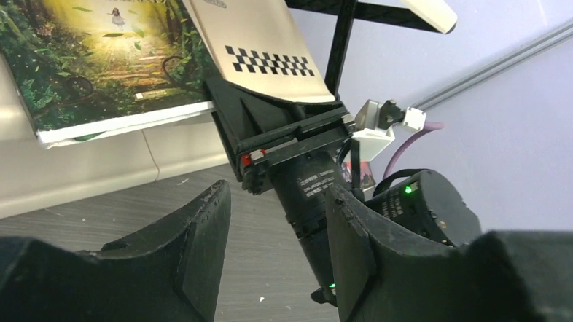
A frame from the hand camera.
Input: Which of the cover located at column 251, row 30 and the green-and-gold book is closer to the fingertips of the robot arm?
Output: The green-and-gold book
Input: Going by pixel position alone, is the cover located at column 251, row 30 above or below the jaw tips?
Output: Above
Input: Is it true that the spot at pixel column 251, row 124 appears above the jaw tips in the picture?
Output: Yes
